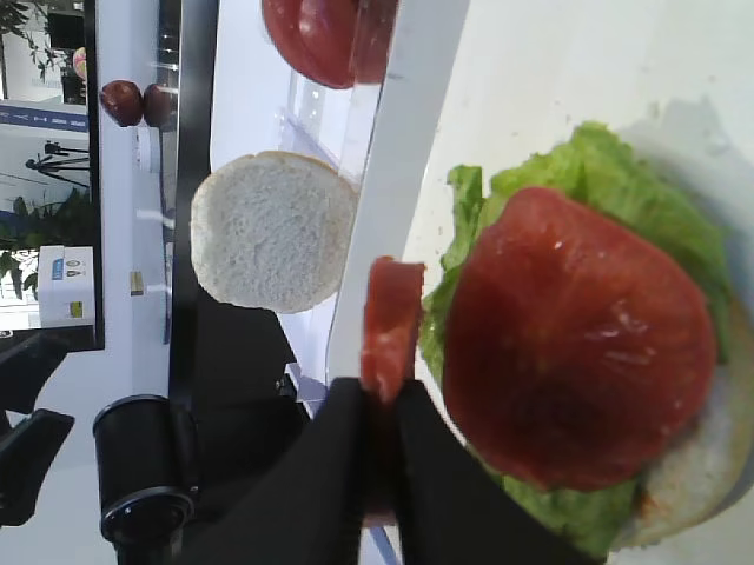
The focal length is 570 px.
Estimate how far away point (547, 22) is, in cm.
17.9
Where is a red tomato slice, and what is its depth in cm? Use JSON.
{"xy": [580, 340], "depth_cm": 12.8}
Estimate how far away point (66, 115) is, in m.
3.473
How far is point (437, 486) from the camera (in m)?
0.077
